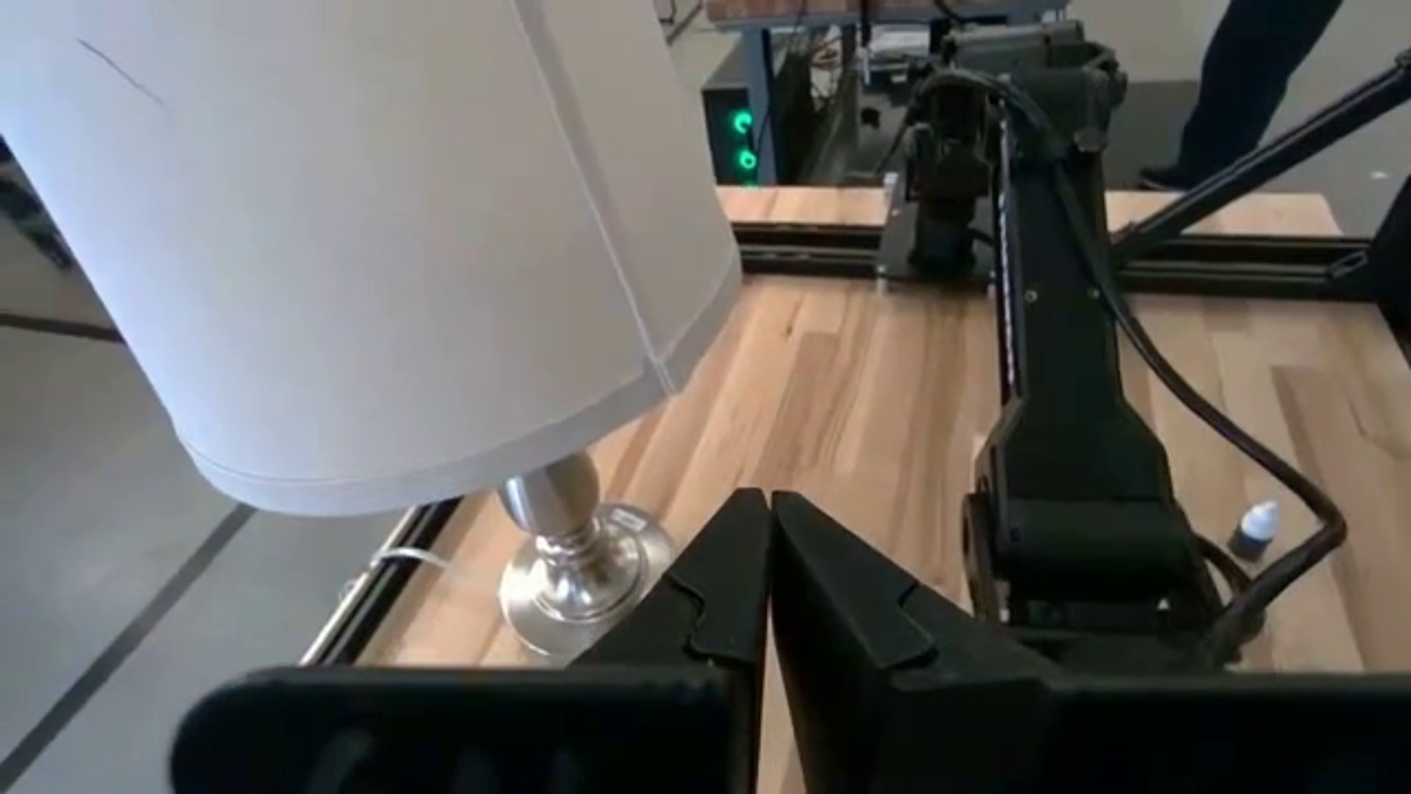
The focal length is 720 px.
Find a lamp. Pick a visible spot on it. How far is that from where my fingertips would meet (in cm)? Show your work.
Where the fingertips would meet: at (776, 527), depth ≈ 11.0 cm
Lamp: at (380, 197), depth ≈ 21.2 cm
Forward = object depth − fingertip depth = 21.2 − 11.0 = 10.2 cm
Right of the fingertips ≈ -10.9 cm
Down from the fingertips ≈ -8.1 cm
Straight-line distance = √(forward² + right² + down²) = √(10.2² + (-10.9)² + (-8.1)²) = 17.0 cm
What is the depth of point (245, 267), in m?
0.216
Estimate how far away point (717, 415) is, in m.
0.658
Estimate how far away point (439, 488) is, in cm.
24.0
